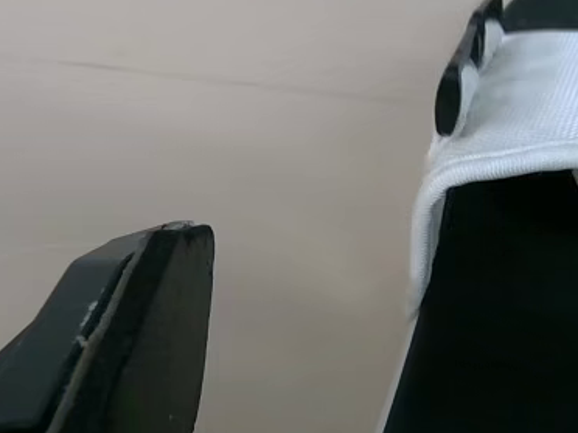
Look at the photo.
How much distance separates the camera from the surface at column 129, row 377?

6.9 centimeters

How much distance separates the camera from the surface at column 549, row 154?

12.0 centimeters

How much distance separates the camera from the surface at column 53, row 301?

7.0 centimeters

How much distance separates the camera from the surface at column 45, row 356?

6.4 centimeters

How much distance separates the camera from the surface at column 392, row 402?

11.6 centimeters

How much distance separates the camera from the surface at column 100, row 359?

6.6 centimeters

